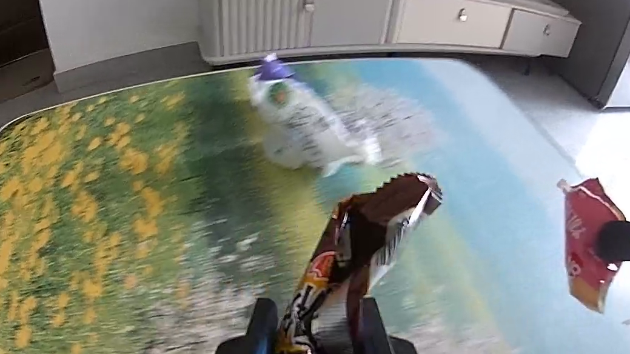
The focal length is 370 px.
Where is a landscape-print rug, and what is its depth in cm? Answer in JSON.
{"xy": [80, 228], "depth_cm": 22.0}
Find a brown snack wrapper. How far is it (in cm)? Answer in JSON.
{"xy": [353, 246], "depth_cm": 11.4}
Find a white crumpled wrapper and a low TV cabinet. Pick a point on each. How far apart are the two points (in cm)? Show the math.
White crumpled wrapper: at (304, 125), depth ≈ 24.1 cm
Low TV cabinet: at (383, 10), depth ≈ 112.4 cm
Difference in the image plane ≈ 67.3 cm
Depth difference = 112.4 − 24.1 = 88.3 cm
Distance = √(difference in the image plane² + depth difference²) = √(67.3² + 88.3²) = 111.0 cm
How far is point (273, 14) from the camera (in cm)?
101.8
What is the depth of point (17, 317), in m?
0.170
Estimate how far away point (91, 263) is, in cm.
20.3
